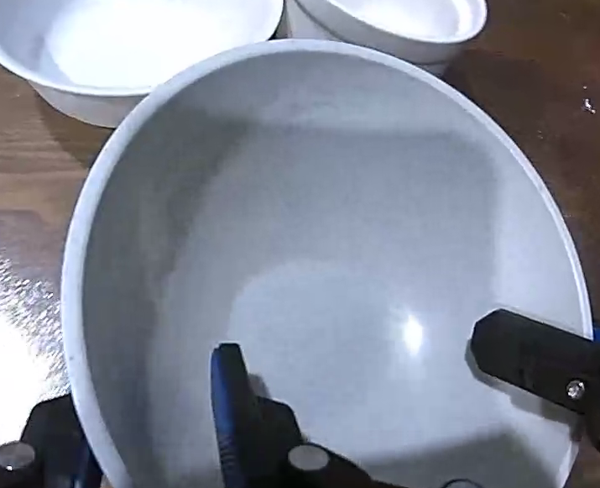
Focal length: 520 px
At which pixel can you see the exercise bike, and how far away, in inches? I don't see any exercise bike in this image.
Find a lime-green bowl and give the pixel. This image doesn't seem to have a lime-green bowl in it.
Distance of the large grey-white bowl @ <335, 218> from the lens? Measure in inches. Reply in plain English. The camera is 6.5 inches from the large grey-white bowl @ <335, 218>.
